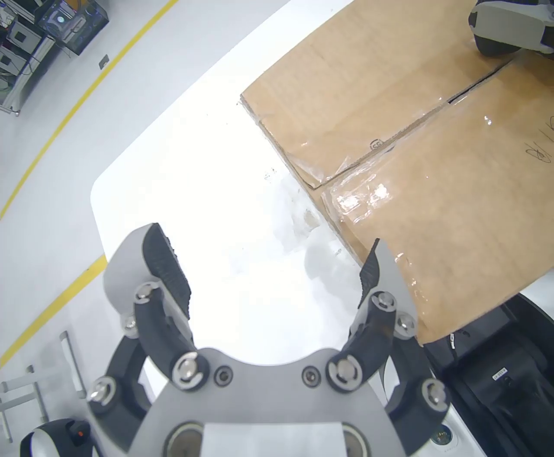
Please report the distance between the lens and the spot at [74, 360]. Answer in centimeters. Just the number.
131.4

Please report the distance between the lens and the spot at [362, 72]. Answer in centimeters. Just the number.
15.5

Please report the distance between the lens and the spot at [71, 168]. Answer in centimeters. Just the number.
156.6

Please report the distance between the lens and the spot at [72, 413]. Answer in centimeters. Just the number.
127.9

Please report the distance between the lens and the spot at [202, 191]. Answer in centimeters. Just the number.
38.9

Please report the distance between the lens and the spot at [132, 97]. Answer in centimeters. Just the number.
141.2

